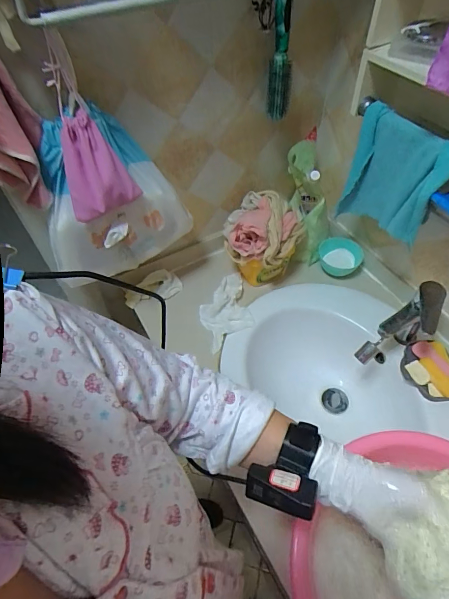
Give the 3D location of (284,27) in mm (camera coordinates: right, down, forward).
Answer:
(94, -429, 578)

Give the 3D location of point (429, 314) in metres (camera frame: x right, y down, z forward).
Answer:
(0.353, 0.025, 0.630)

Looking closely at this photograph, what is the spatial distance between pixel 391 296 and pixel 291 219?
1.000ft

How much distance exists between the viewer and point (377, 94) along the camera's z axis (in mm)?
621

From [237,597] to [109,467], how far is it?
0.348 m

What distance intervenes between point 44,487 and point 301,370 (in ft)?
2.276

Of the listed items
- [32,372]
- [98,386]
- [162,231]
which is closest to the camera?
[32,372]

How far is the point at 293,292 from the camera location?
33.56 inches

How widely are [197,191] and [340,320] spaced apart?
41.7 centimetres

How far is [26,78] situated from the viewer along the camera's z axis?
1.661ft

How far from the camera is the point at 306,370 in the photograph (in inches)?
32.99

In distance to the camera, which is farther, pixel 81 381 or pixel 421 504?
pixel 421 504

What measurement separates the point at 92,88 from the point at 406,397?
2.673ft

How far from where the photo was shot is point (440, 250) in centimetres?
69.4

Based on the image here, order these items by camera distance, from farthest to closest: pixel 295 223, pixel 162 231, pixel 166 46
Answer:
pixel 295 223, pixel 162 231, pixel 166 46

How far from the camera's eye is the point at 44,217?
23.68 inches

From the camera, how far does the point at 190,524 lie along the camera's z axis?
30.0 centimetres

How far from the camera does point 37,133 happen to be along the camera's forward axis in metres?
0.522

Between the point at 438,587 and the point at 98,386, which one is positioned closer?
the point at 98,386

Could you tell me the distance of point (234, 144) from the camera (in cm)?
76.9

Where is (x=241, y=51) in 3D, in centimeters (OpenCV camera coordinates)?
(3.1, -43.4, 64.2)

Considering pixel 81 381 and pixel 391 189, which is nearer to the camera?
pixel 81 381

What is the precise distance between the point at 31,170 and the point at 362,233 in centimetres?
70.9
